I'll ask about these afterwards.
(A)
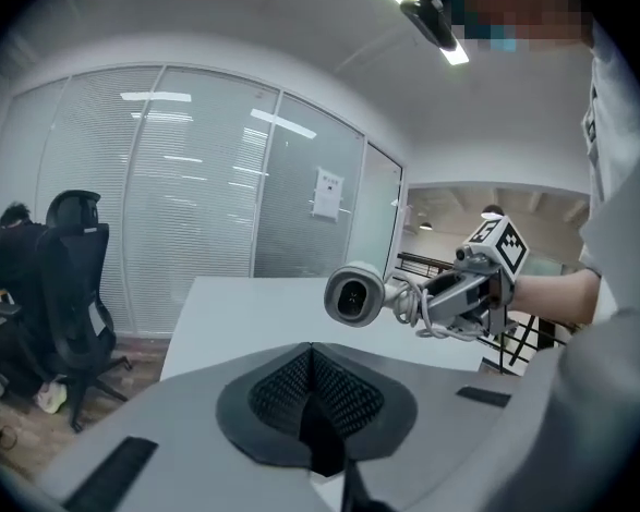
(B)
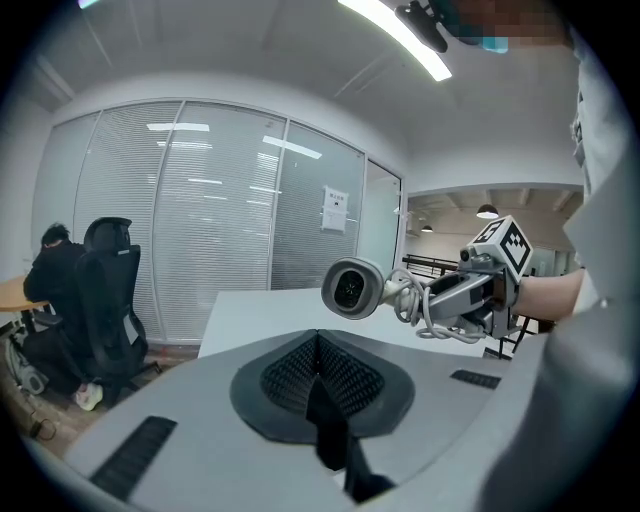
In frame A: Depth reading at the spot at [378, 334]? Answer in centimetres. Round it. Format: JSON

{"value_cm": 54}

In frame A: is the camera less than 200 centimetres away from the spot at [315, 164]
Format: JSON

{"value": true}

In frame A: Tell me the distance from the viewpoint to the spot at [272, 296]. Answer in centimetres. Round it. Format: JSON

{"value_cm": 72}

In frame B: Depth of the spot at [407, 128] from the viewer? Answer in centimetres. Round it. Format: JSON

{"value_cm": 222}

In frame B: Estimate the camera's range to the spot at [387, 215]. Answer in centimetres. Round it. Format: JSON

{"value_cm": 220}

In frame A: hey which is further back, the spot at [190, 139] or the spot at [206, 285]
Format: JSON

{"value": "spot at [190, 139]"}

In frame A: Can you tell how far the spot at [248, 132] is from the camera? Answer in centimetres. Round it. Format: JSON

{"value_cm": 112}

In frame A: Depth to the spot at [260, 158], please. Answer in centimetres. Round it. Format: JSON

{"value_cm": 123}

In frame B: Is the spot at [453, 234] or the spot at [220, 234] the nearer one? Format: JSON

{"value": "spot at [220, 234]"}

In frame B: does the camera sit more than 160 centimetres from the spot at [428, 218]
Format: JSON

{"value": true}

